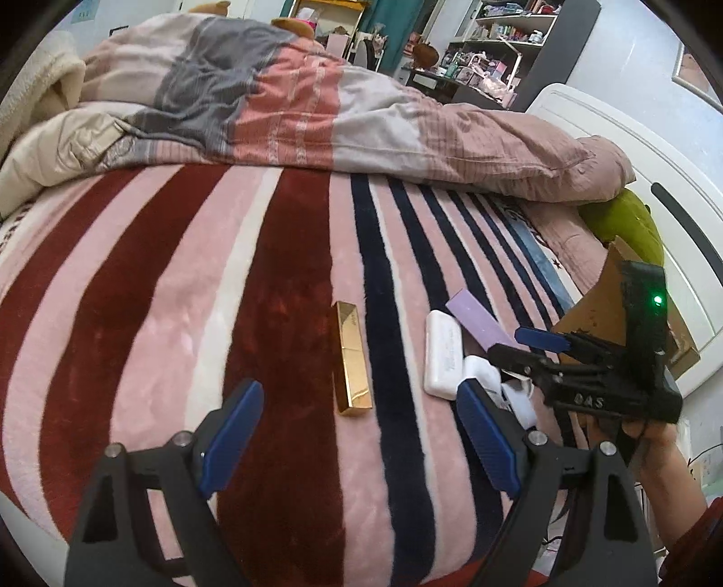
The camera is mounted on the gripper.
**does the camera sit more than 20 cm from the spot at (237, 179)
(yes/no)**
yes

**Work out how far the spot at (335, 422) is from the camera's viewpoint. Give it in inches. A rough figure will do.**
7

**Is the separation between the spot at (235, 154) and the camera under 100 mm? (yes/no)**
no

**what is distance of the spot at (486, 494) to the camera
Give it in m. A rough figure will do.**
0.17

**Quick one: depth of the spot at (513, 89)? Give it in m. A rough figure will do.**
1.05

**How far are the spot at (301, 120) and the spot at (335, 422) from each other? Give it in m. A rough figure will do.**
0.40

